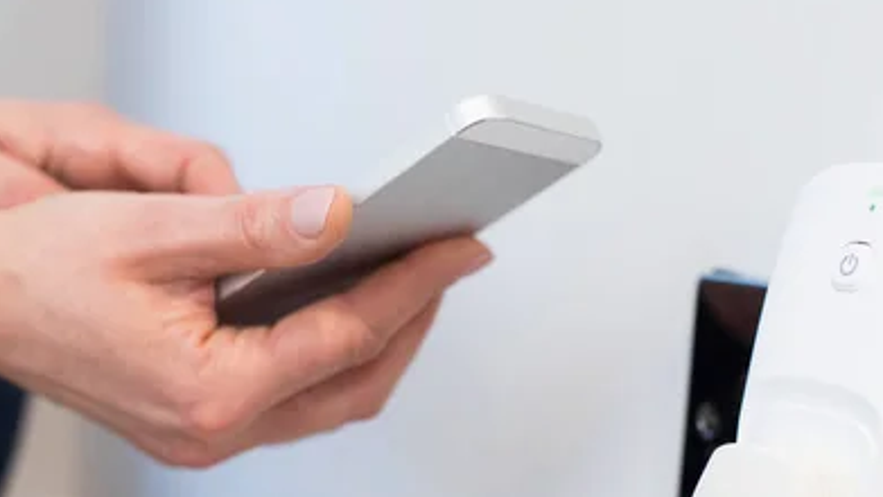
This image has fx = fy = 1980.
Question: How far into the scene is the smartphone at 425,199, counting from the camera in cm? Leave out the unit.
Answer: 57.2

